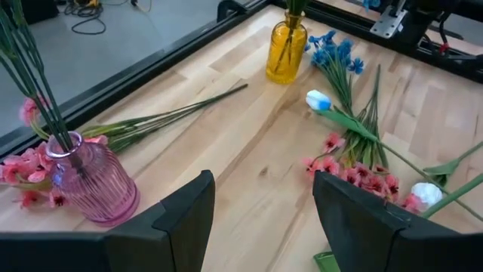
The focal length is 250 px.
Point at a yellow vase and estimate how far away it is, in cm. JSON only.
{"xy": [289, 33], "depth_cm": 42.0}
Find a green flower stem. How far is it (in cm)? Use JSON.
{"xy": [418, 170], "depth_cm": 36.5}
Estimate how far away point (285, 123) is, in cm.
42.2
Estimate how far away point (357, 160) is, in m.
0.364
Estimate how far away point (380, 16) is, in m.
0.652
